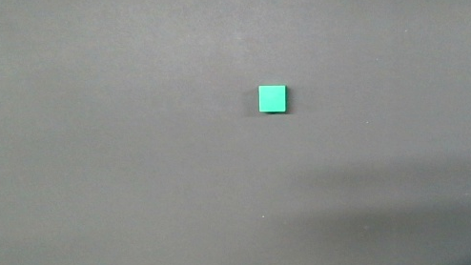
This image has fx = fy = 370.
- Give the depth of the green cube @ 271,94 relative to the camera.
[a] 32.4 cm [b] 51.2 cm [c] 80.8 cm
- [b] 51.2 cm
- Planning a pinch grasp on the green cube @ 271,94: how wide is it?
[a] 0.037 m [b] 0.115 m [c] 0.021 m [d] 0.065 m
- [a] 0.037 m
